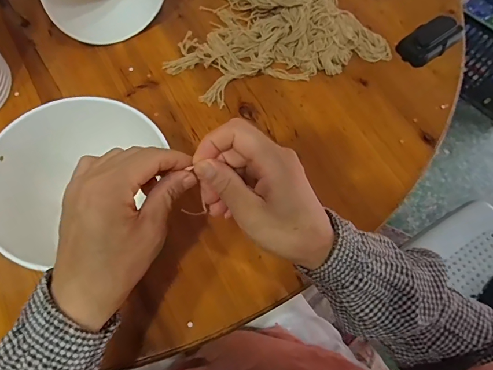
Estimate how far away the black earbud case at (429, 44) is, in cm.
55.4
